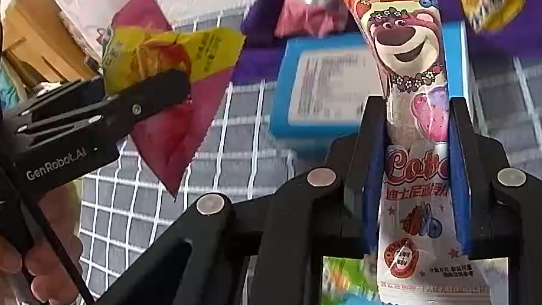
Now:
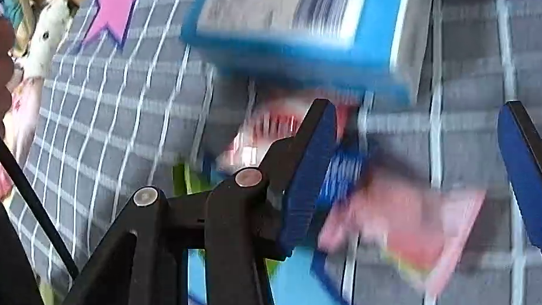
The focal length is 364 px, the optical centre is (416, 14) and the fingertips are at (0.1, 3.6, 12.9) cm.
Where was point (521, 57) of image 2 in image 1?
[541, 107]
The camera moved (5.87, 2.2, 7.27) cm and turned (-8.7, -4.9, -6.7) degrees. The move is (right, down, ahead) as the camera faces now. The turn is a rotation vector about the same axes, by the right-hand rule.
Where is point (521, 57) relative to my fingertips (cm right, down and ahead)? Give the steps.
Same point in image 1: (541, 107)
Lens distortion: too large to triangulate
Estimated depth ~ 21.4 cm
Right of the camera ~ 6.4 cm
Down from the camera ~ 2.6 cm
From the fingertips = (right, down, depth) - fingertips = (6.4, 2.6, 21.4) - (0.1, 3.6, 12.9) = (6.3, -1.0, 8.5) cm
Between the fingers? no
